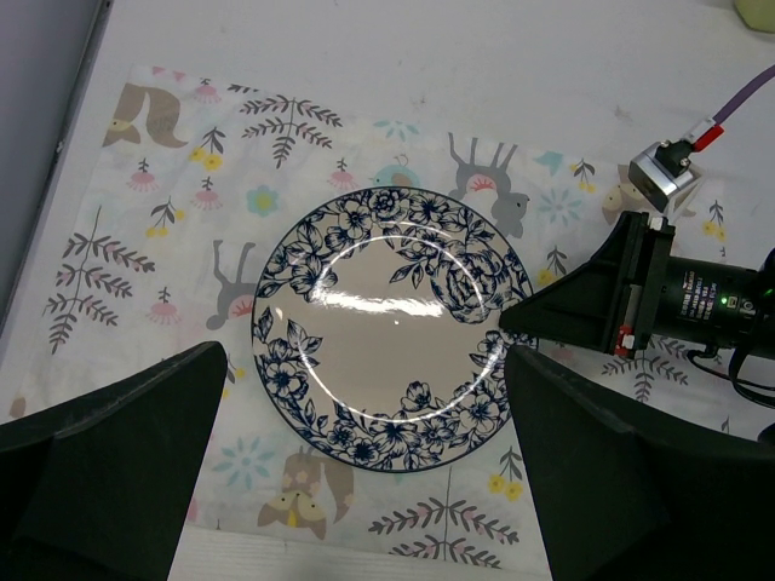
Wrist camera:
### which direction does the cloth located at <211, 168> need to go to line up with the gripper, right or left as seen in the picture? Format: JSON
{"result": "right"}

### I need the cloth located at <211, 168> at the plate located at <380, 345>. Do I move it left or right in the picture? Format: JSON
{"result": "right"}

